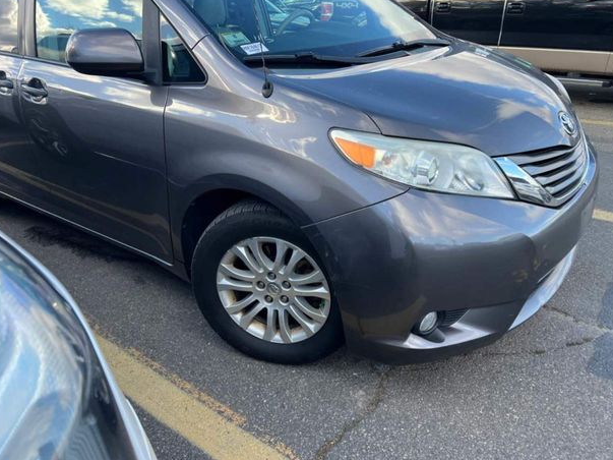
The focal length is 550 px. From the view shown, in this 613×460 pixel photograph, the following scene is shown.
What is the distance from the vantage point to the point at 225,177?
2133 mm

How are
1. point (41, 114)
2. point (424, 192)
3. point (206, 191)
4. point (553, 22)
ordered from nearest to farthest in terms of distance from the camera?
point (424, 192) → point (206, 191) → point (41, 114) → point (553, 22)

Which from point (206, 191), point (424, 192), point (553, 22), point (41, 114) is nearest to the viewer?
point (424, 192)

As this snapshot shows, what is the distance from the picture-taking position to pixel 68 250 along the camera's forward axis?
11.1ft

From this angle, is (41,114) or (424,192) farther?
(41,114)

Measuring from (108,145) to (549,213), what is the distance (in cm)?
187

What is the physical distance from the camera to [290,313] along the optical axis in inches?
88.6

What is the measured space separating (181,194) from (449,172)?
1.10 meters

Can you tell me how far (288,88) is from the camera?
2.06m

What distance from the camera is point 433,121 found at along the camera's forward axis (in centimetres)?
195

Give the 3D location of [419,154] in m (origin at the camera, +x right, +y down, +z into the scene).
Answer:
(0.39, -0.26, 1.89)

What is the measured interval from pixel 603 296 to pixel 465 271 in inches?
55.2

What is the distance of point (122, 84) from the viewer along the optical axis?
241 centimetres

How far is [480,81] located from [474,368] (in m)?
1.21

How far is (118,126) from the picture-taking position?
2.43 metres

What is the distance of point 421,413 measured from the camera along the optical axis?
214cm

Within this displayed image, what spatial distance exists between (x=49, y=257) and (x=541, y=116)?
2.78m

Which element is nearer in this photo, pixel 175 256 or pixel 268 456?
pixel 268 456

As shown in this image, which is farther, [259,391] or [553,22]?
[553,22]

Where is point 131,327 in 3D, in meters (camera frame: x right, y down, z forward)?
(-0.85, 0.47, 2.69)

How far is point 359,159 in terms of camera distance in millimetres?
1904

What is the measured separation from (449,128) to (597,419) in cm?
123

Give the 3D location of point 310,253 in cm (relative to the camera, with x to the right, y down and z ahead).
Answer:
(2, 9, 207)
